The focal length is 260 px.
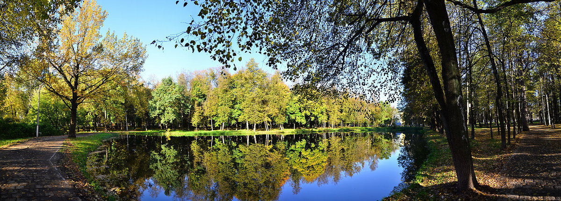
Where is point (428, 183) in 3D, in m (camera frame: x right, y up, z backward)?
(5.70, -3.19, -10.03)

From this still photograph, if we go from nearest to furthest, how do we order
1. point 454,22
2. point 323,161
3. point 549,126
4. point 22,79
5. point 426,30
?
1. point 426,30
2. point 454,22
3. point 323,161
4. point 22,79
5. point 549,126

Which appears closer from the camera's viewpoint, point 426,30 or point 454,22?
point 426,30

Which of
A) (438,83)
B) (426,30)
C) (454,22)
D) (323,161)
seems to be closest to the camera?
(438,83)

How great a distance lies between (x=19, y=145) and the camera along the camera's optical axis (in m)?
17.7

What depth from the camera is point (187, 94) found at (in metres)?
56.3

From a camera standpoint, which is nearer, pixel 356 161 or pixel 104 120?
pixel 356 161

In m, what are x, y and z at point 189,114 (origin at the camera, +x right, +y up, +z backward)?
(-19.70, -3.04, -56.41)

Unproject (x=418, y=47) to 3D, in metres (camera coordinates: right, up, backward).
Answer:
(3.85, 1.48, -7.25)

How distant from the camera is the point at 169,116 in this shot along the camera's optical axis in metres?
50.3

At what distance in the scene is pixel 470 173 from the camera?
6973 mm

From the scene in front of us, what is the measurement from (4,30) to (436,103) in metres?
22.5

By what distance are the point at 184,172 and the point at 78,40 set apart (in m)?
16.9

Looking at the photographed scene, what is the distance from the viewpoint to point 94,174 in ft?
42.2

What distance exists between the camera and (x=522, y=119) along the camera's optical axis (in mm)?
29516

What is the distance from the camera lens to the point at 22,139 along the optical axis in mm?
21859

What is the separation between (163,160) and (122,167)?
3.58 metres

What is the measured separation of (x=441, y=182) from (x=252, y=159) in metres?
12.8

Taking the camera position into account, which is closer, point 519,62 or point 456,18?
point 456,18

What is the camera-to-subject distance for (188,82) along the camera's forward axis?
5934cm

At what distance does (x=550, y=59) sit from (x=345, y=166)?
15.2 m

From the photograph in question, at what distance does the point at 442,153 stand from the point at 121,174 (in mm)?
19673

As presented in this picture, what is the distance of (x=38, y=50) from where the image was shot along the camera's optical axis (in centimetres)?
2072
